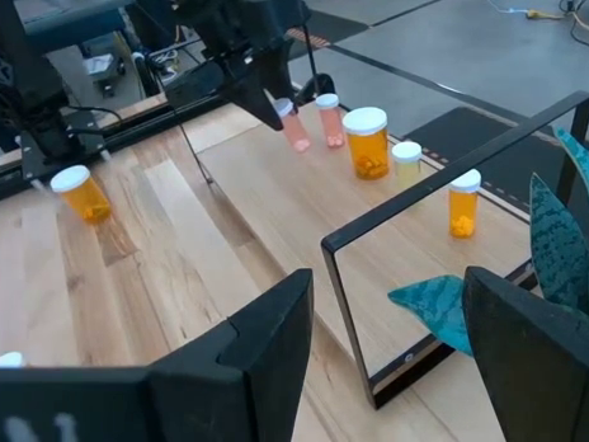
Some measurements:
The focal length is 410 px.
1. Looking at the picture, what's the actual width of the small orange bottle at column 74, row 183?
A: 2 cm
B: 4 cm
B
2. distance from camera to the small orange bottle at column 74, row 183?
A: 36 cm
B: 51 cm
B
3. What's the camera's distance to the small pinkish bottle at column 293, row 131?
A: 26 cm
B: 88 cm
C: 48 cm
C
